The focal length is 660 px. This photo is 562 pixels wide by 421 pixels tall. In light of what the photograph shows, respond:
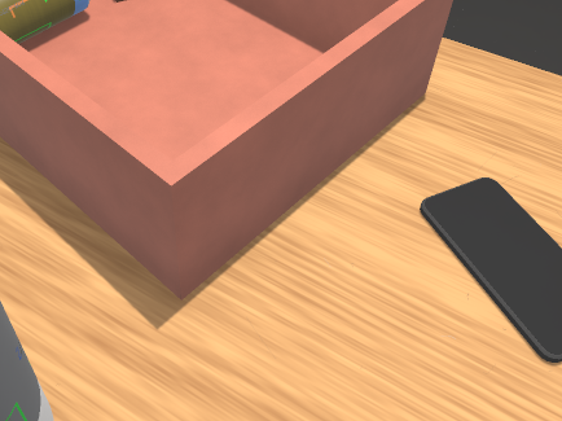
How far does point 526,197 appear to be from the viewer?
1.745 feet

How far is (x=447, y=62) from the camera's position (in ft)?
2.075

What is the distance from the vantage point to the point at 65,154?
44.9 cm

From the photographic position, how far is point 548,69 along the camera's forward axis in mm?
1654

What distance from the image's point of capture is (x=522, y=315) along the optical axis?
456mm

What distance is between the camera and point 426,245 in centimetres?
49.6

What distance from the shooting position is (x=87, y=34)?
62.8 centimetres

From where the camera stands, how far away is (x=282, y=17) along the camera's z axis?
25.45 inches

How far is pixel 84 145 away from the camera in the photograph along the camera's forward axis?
413 millimetres
